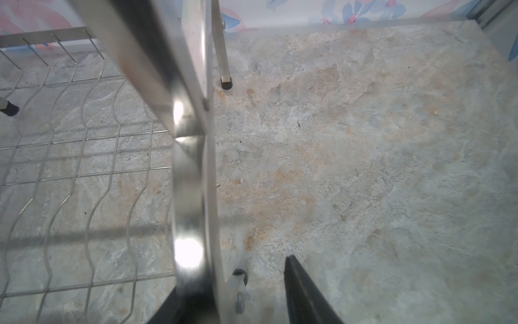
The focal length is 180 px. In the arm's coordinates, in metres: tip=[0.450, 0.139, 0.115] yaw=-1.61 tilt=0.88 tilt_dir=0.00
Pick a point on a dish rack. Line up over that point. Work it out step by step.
Dish rack: pixel (85, 152)
Going straight down, the gripper lands at: (247, 256)
Offset right in the image ≈ -0.207 m
Offset up in the image ≈ 0.114 m
Image right, in the arm's axes = (cos(yaw), sin(yaw)) = (cos(-1.61), sin(-1.61)) = (-0.039, -0.999)
Image up, in the arm's axes = (-sin(yaw), cos(yaw)) = (0.999, -0.039)
Move = offset right × image right + offset up × image up = -0.207 × (-0.039, -0.999) + 0.114 × (0.999, -0.039) = (0.122, 0.202) m
Target = tip + move = (0.450, 0.139) + (0.122, 0.202) = (0.572, 0.341) m
Length of the move = √(0.122² + 0.202²) = 0.236 m
Already lined up (within 0.02 m)? 0.236 ≥ 0.02, so no
